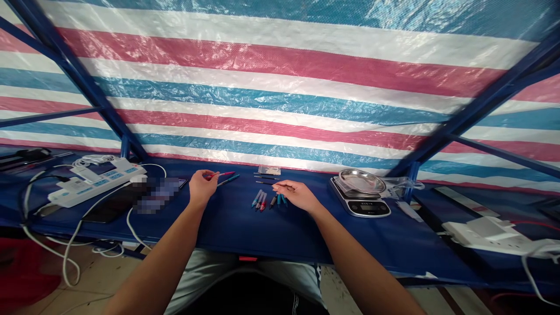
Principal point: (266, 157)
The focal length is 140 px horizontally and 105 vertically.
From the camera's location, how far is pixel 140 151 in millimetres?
627

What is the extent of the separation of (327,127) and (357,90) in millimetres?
153

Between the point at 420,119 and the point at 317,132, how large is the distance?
0.296 meters

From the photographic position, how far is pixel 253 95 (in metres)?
0.468

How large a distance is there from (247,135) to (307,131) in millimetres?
243

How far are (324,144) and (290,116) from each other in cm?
21.4

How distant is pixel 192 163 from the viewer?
670mm

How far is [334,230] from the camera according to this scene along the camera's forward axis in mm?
314

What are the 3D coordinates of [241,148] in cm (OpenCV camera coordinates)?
(-11.4, -5.2, 61.7)

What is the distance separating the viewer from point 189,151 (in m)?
0.652

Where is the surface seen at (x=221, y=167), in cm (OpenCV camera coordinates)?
(-20.9, 6.5, 63.7)

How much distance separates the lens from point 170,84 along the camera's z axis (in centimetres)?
45.6

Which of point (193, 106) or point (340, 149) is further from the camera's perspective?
point (340, 149)

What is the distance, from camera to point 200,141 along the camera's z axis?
62.2 centimetres

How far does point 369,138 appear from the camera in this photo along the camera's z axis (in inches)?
19.89

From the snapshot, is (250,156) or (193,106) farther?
(250,156)

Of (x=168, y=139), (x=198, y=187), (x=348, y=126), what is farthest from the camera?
(x=168, y=139)

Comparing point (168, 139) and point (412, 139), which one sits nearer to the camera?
point (412, 139)

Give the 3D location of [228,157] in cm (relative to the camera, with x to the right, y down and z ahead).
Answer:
(-17.8, 0.4, 64.3)

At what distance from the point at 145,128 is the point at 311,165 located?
74.0 centimetres

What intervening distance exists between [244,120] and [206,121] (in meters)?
0.156

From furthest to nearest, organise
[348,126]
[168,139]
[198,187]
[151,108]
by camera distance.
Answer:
1. [168,139]
2. [151,108]
3. [348,126]
4. [198,187]

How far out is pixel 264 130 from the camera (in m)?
0.559
